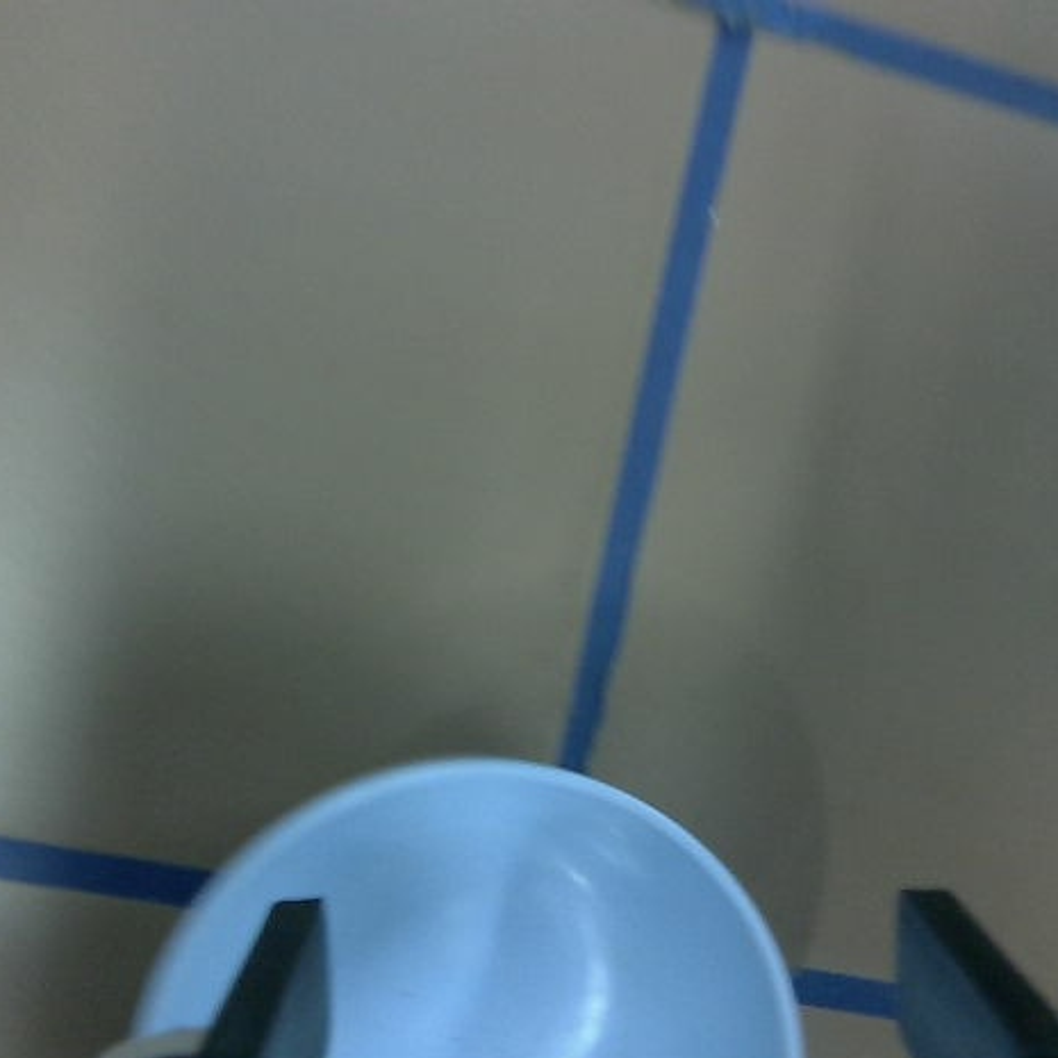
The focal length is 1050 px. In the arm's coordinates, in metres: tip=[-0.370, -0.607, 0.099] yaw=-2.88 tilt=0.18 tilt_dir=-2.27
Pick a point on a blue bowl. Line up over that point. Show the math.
Blue bowl: at (474, 956)
Going straight down, the gripper lands at: (523, 787)
Offset right in the picture ≈ -0.012 m
Offset up in the picture ≈ -0.045 m
Picture right, in the arm's axes = (cos(yaw), sin(yaw)) = (cos(-2.88), sin(-2.88)) = (-0.966, -0.259)
Picture up, in the arm's axes = (-sin(yaw), cos(yaw)) = (0.259, -0.966)
Move = offset right * picture right + offset up * picture up = -0.012 * (-0.966, -0.259) + (-0.045) * (0.259, -0.966) = (0.000, 0.047) m
Target = tip + move = (-0.370, -0.607) + (0.000, 0.047) = (-0.370, -0.560) m
Length of the move = sqrt(0.000^2 + 0.047^2) = 0.047 m
Lined up already (within 0.02 m)? 0.047 >= 0.02, so no
